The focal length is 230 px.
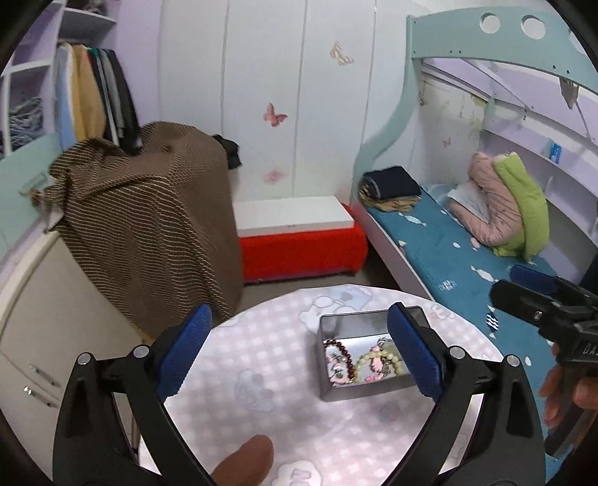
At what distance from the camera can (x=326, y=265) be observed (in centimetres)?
126.2

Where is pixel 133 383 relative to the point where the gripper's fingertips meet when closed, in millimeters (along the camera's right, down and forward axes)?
(-52, 11, -83)

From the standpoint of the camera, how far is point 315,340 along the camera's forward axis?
11.99 inches

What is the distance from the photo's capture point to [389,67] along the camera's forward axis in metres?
0.96

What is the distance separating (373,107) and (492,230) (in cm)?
95.7

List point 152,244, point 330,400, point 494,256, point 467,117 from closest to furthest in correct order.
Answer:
point 330,400, point 152,244, point 494,256, point 467,117

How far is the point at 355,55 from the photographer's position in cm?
91.2

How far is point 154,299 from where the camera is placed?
619mm

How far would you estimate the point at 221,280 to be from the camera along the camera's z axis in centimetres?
67.0

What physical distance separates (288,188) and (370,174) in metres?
0.48

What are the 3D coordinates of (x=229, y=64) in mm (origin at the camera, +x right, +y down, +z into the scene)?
(-347, -871, 846)

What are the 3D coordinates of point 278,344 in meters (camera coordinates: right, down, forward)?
(-0.030, 0.146, 0.297)

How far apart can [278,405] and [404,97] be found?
4.931 ft

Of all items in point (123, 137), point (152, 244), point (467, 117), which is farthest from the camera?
point (467, 117)

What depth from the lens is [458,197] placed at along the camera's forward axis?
3.717ft

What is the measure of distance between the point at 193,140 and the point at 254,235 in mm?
557

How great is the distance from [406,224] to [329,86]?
83.6cm

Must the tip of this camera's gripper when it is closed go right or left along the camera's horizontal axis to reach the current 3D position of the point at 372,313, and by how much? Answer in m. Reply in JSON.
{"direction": "right", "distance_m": 0.092}

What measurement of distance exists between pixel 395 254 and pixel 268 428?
93.8 cm

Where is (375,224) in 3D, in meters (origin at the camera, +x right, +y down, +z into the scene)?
(0.396, -0.084, 1.159)

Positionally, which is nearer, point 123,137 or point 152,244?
point 152,244

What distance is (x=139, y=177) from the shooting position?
0.43 metres

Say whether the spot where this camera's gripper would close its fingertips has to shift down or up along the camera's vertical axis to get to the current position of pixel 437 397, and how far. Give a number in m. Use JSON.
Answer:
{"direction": "down", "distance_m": 0.021}

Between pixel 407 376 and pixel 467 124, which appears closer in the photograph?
pixel 407 376

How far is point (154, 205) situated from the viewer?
0.46 meters

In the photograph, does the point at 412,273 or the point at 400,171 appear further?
the point at 400,171

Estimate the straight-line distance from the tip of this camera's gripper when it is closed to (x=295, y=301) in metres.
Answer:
0.24
